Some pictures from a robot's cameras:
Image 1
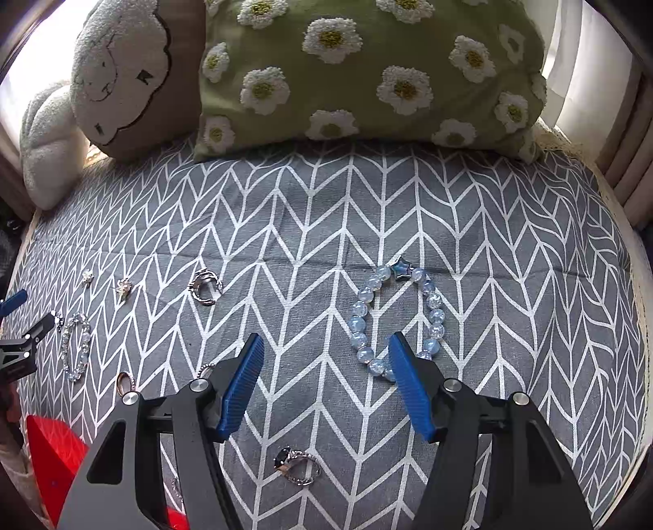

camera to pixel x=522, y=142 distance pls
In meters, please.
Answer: 0.172
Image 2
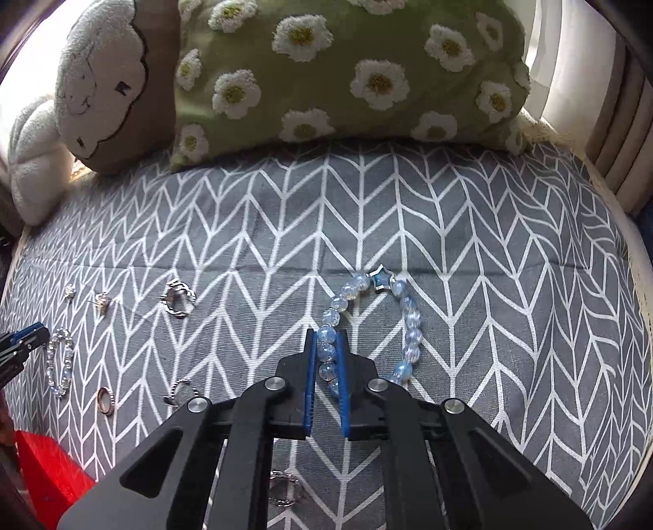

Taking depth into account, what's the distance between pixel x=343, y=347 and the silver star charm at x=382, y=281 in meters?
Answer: 0.054
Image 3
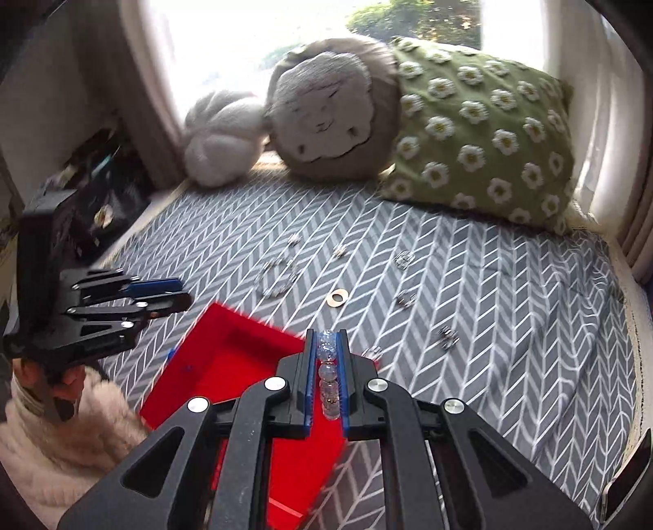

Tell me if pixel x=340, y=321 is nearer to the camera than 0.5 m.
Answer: yes
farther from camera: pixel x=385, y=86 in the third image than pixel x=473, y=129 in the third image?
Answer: yes
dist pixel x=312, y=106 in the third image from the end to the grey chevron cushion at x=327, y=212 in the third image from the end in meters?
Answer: 0.095
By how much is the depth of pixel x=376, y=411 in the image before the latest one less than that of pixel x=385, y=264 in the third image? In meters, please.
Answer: 0.282
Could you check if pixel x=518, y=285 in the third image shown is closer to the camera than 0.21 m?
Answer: no
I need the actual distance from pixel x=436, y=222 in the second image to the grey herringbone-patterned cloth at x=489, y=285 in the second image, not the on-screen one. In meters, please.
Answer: 0.056
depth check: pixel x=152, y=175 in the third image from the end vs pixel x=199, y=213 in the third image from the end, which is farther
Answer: pixel x=152, y=175 in the third image from the end
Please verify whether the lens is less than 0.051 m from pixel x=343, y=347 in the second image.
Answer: no
